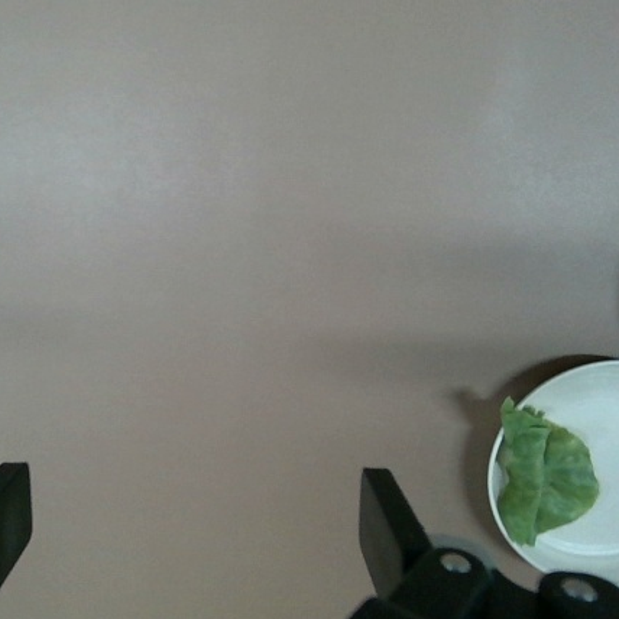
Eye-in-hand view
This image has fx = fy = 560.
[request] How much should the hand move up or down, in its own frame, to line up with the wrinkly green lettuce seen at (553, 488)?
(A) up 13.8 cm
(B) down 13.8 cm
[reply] (B)
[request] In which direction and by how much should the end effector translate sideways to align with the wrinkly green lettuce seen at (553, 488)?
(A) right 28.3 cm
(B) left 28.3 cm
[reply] (A)
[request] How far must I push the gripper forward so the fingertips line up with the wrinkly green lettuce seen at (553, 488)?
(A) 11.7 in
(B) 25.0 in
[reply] (A)
